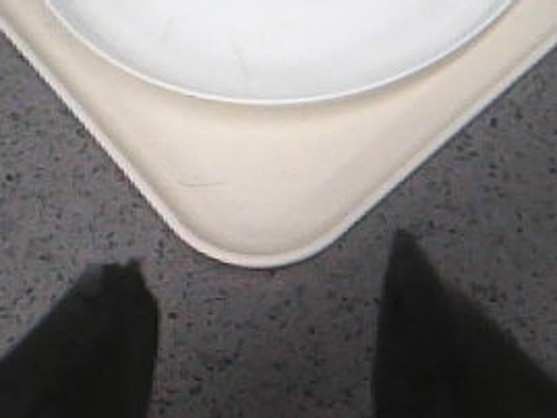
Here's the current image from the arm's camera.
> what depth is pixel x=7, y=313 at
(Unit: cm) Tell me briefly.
About 30.5 cm from the camera.
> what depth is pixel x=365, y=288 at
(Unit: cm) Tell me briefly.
About 29.5 cm from the camera.
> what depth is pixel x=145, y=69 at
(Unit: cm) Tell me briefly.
About 31.8 cm from the camera.
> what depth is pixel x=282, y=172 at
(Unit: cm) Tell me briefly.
About 30.8 cm from the camera.
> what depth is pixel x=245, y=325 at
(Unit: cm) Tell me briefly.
About 29.5 cm from the camera.
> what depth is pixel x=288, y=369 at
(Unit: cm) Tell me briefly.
About 29.0 cm from the camera.
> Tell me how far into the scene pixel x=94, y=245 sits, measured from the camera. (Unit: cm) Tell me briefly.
30.9 cm from the camera.
